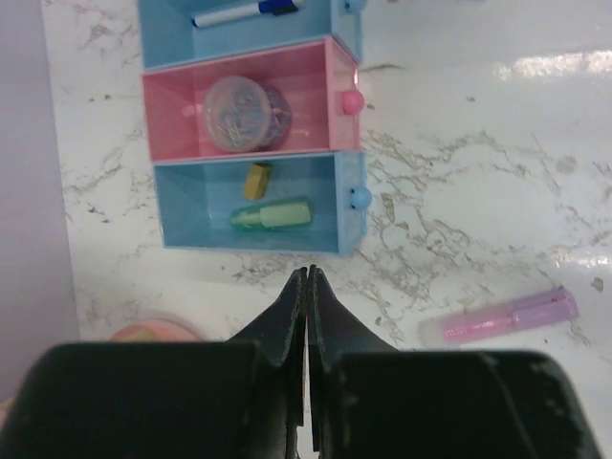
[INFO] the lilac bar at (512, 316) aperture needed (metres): 0.026
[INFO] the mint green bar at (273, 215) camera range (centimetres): 34.6
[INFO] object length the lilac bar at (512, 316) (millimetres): 123
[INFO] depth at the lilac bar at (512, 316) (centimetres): 30.4
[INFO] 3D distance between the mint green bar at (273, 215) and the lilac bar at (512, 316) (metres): 0.220
